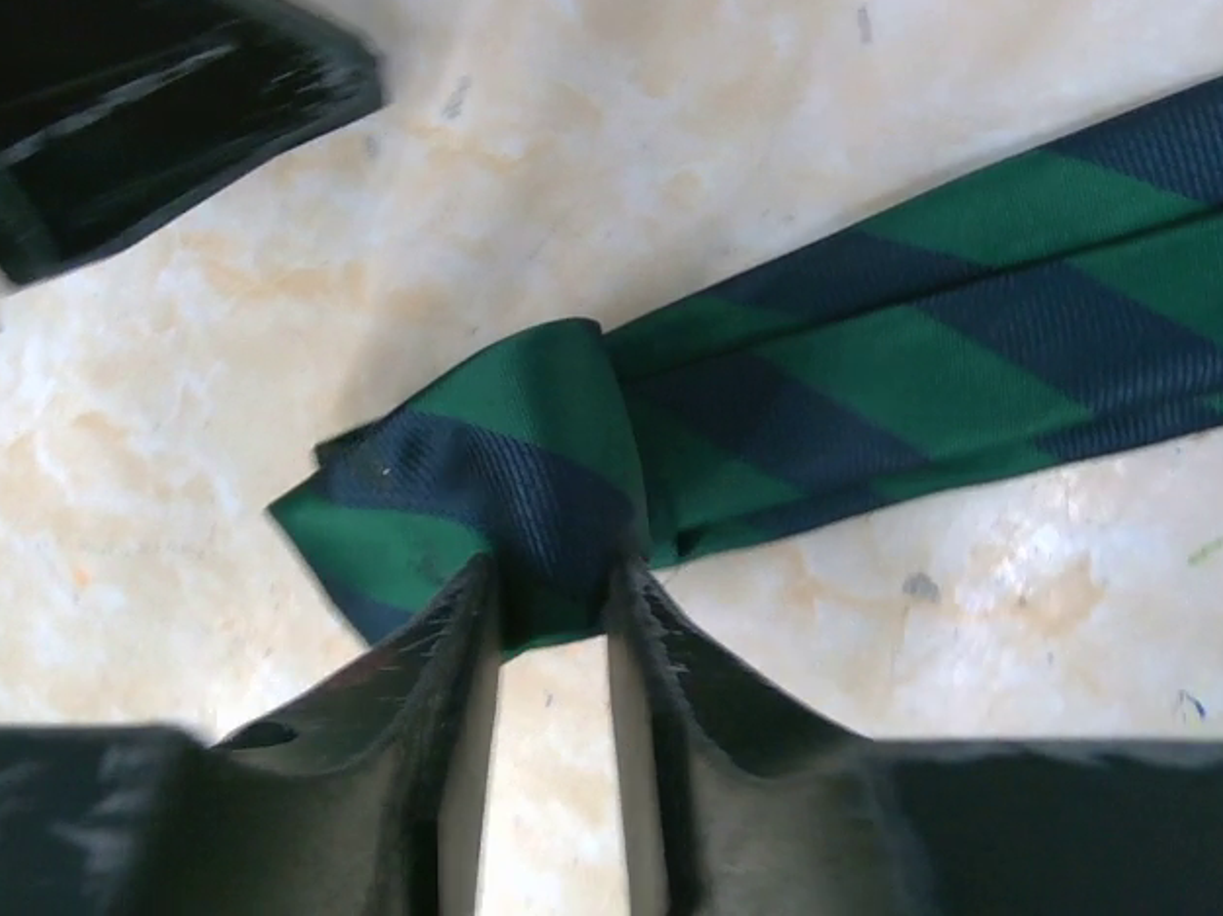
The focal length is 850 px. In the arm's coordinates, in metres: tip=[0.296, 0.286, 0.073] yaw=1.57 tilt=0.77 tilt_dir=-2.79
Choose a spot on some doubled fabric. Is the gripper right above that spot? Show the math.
Doubled fabric: pixel (1132, 291)
Spot straight below the gripper: (554, 569)
Gap right in the image ≈ 0.097 m
Gap up in the image ≈ 0.049 m
Image right, in the arm's axes = (cos(yaw), sin(yaw)) = (cos(1.57), sin(1.57)) = (0.001, 1.000)
Image up, in the arm's axes = (-sin(yaw), cos(yaw)) = (-1.000, 0.001)
Move = gap right · image right + gap up · image up = 0.097 · (0.001, 1.000) + 0.049 · (-1.000, 0.001) = (-0.049, 0.097) m
New position = tip + move = (0.296, 0.286) + (-0.049, 0.097) = (0.247, 0.383) m
Distance to move = √((-0.049)² + 0.097²) = 0.109 m
Lined up (within 0.02 m)? 0.109 ≥ 0.02, so no
